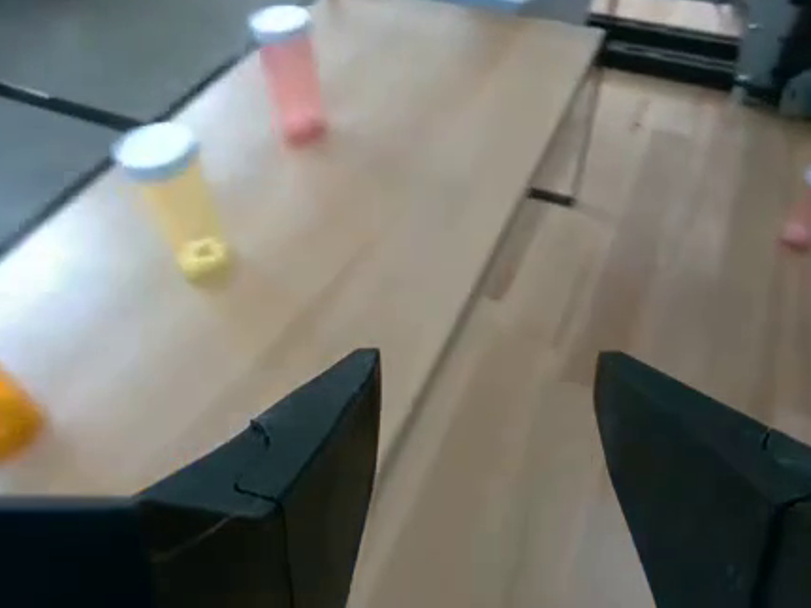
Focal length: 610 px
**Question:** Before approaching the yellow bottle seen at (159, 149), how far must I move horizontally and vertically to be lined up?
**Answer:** 4.4 inches left and 0.9 inches up.

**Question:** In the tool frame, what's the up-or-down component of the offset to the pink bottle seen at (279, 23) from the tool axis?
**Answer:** Estimate: 2.7 inches up.

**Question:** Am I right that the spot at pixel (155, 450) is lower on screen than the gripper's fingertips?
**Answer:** Yes.

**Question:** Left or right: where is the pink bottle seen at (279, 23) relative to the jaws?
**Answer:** I'm going with left.

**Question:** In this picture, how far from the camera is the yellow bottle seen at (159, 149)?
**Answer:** The camera is 8.4 inches from the yellow bottle seen at (159, 149).

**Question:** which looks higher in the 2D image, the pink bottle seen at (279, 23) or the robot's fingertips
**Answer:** In the 2D image, the pink bottle seen at (279, 23) appears higher than the robot's fingertips.

